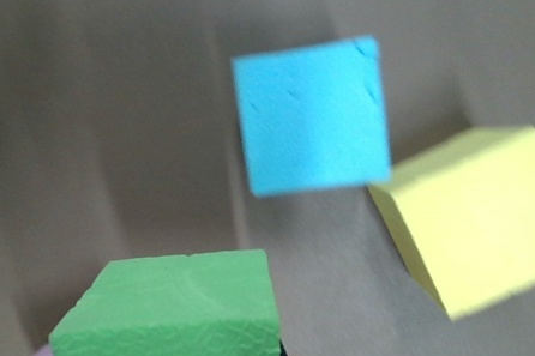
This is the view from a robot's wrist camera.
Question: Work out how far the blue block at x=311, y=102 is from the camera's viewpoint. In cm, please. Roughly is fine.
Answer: 19

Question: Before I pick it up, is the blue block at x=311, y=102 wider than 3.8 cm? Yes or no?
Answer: Yes

